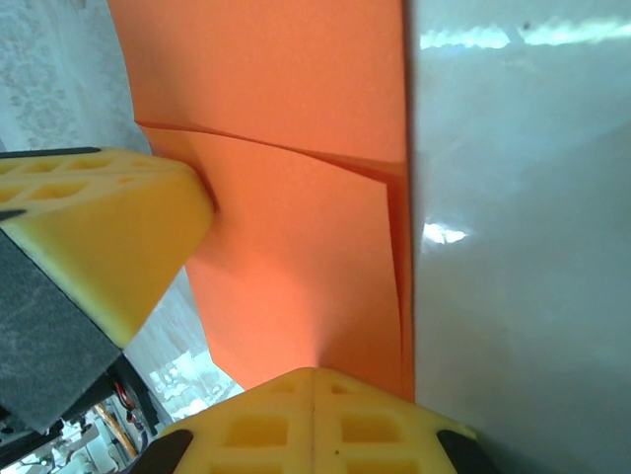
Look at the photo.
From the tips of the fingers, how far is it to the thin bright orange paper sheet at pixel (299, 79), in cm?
6.9 cm
